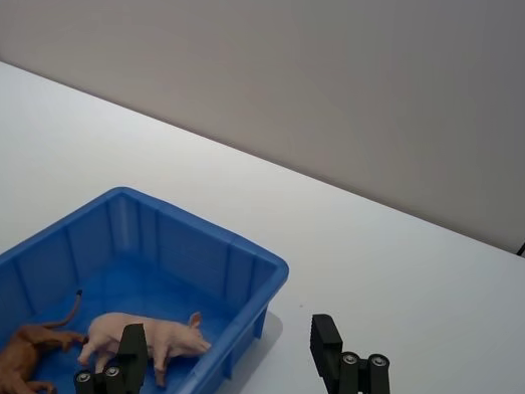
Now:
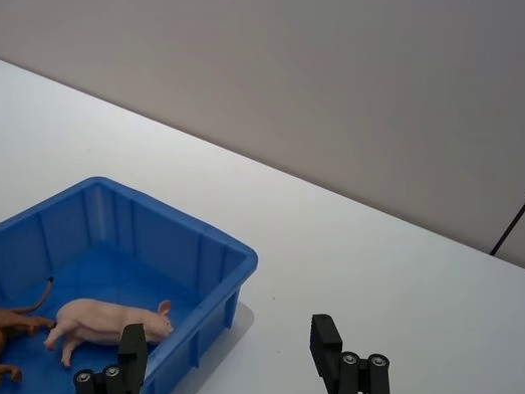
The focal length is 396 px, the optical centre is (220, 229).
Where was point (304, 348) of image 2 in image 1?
hidden
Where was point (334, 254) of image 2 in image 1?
[359, 259]
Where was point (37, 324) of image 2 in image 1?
[69, 339]
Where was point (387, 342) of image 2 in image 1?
[419, 348]
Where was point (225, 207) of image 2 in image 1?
[246, 212]
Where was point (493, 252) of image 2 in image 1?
[520, 252]
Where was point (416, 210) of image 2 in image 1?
[439, 210]
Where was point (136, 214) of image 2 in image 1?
[161, 225]
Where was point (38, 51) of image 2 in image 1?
[50, 57]
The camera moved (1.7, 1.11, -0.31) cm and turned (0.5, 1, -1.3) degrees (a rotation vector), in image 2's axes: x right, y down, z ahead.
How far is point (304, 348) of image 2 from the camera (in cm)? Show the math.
Same point in image 1: hidden, so can't triangulate
Depth ≈ 32.6 cm
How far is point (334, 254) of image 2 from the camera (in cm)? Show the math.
Same point in image 1: (359, 259)
Lens distortion: small
Corrected for the turn = (359, 259) rotated by (-0.5, -1, 1.3) degrees = (351, 265)
Parallax in x = 351 − 334 = 17 px
Pixels from centre = 351 − 220 = 131 px
Depth = (focal length × move right − pixels from centre × move ahead) ÷ parallax = (396 × 1.7 − 131 × (-0.31)) ÷ 17 = (673.2 − (-40.61)) ÷ 17 = 713.81 ÷ 17 = 42.0 cm
